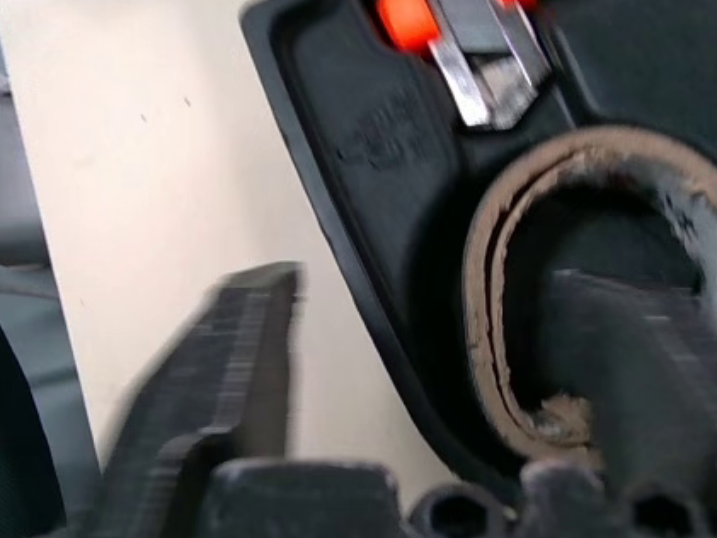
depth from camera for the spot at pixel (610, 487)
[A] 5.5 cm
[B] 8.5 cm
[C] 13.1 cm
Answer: B
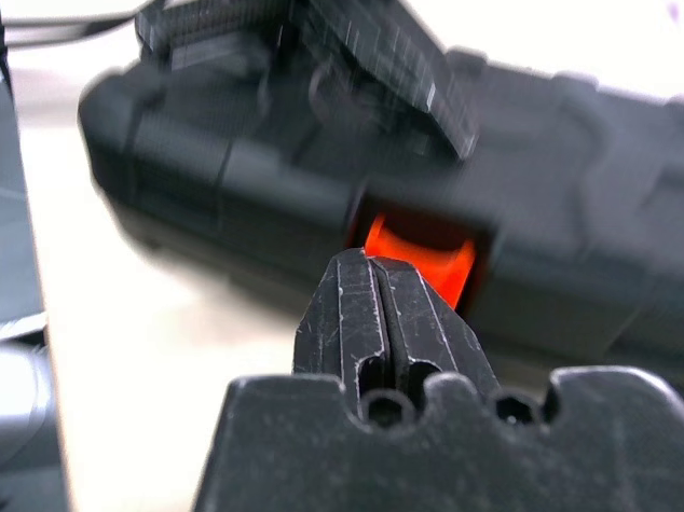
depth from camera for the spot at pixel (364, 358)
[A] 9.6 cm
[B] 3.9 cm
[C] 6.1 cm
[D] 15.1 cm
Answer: C
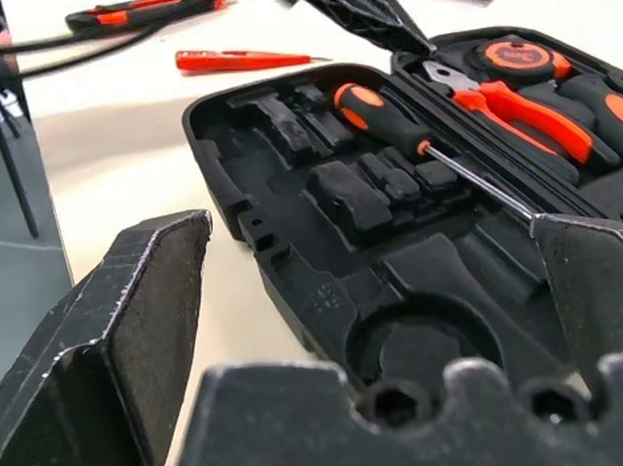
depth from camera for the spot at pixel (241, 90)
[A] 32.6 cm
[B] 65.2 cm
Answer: A
